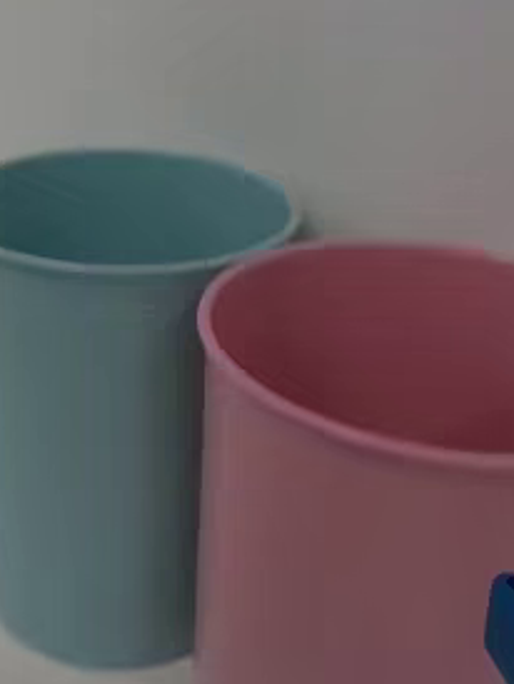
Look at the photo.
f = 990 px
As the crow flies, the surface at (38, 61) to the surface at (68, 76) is 0.03 m.
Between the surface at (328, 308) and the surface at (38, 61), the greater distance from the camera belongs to the surface at (38, 61).
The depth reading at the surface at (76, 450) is 0.42 m.
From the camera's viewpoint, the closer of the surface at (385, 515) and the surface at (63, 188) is the surface at (385, 515).
